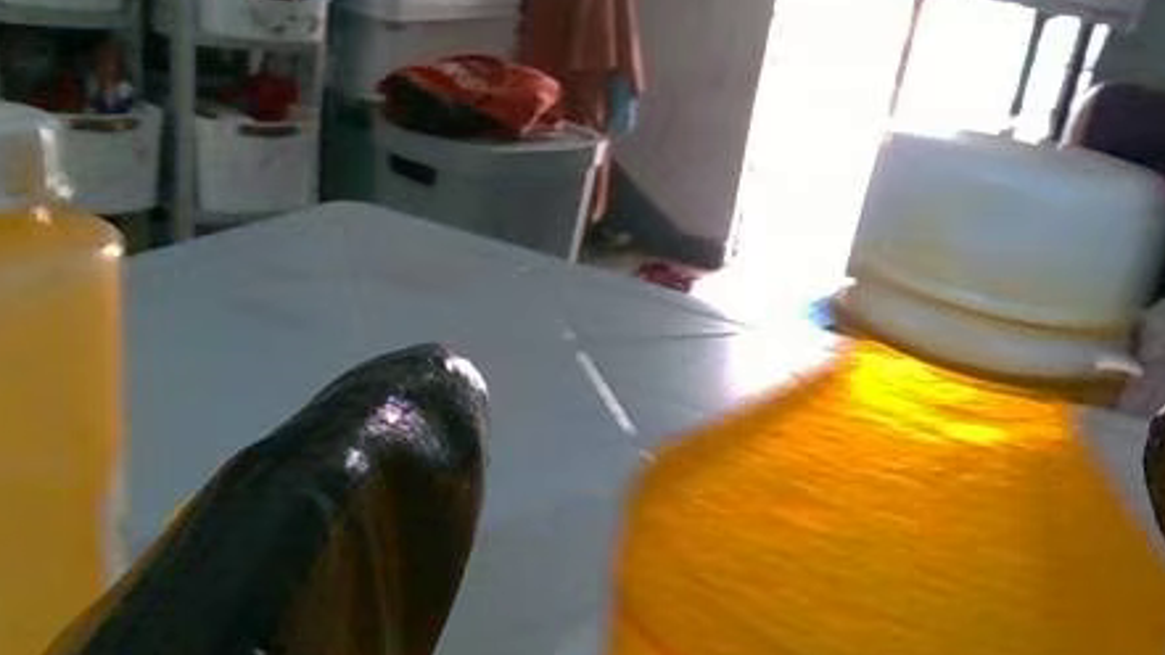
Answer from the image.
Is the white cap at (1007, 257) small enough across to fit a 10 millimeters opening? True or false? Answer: False
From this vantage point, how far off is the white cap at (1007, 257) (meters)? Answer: 0.090
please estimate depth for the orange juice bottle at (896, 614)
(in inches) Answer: 3.7
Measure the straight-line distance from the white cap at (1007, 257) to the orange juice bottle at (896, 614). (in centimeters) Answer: 3.3
